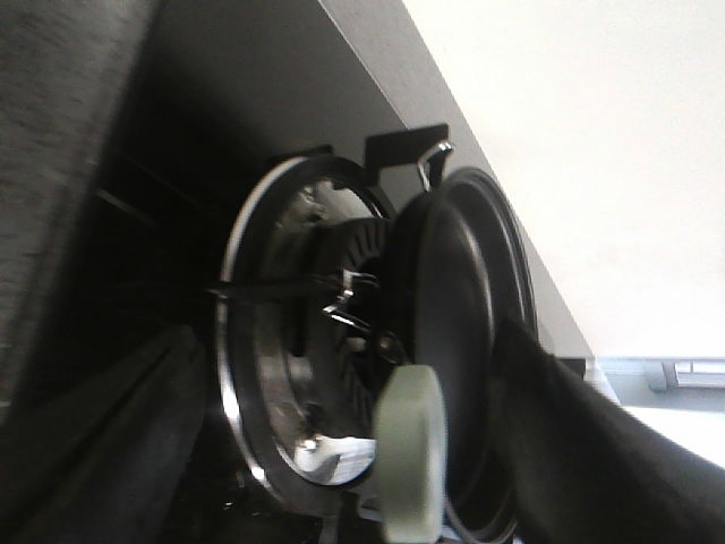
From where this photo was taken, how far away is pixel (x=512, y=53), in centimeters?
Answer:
about 47.2 cm
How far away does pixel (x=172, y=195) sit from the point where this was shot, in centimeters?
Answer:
about 21.4 cm
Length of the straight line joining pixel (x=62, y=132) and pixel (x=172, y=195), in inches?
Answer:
about 1.8 in
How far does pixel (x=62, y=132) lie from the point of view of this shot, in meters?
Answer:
about 0.178 m
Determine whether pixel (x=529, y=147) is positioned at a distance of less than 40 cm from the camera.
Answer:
no
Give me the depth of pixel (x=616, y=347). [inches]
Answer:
about 44.4 in
